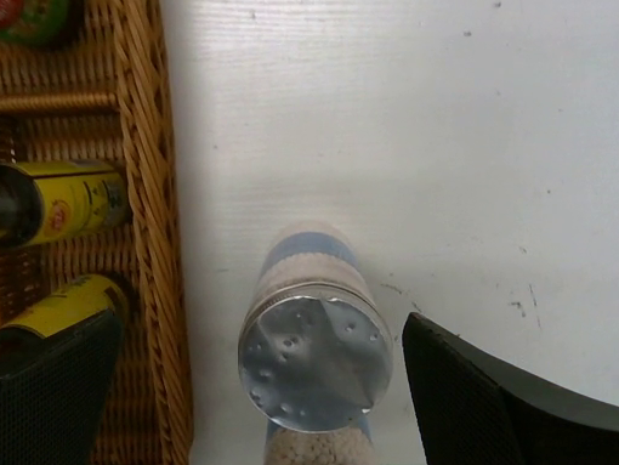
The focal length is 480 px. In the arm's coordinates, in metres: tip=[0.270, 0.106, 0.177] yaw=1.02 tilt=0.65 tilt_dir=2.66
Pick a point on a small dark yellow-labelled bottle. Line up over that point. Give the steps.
Small dark yellow-labelled bottle: at (9, 204)
Going straight down, the gripper lands at: (268, 292)
Gap right in the image ≈ -0.105 m
Gap up in the image ≈ 0.031 m
Image right, in the arm's axes = (cos(yaw), sin(yaw)) = (cos(1.02), sin(1.02)) = (0.523, 0.852)
Image up, in the arm's axes = (-sin(yaw), cos(yaw)) = (-0.852, 0.523)
Move = gap right * image right + gap up * image up = -0.105 * (0.523, 0.852) + 0.031 * (-0.852, 0.523) = (-0.081, -0.073) m
Goal = tip + move = (0.270, 0.106) + (-0.081, -0.073) = (0.189, 0.033) m
Length of the move = sqrt((-0.081)^2 + (-0.073)^2) = 0.109 m
Lined up before moving (within 0.02 m)? 0.109 >= 0.02, so no
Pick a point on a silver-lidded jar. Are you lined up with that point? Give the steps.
Silver-lidded jar: at (317, 366)
Going straight down, the gripper lands at: (268, 292)
Gap right in the image ≈ 0.019 m
Gap up in the image ≈ -0.023 m
Image right, in the arm's axes = (cos(yaw), sin(yaw)) = (cos(1.02), sin(1.02)) = (0.523, 0.852)
Image up, in the arm's axes = (-sin(yaw), cos(yaw)) = (-0.852, 0.523)
Move = gap right * image right + gap up * image up = 0.019 * (0.523, 0.852) + (-0.023) * (-0.852, 0.523) = (0.030, 0.004) m
Goal = tip + move = (0.270, 0.106) + (0.030, 0.004) = (0.300, 0.110) m
Length of the move = sqrt(0.030^2 + 0.004^2) = 0.030 m
Lined up (within 0.02 m)? 0.030 >= 0.02, so no
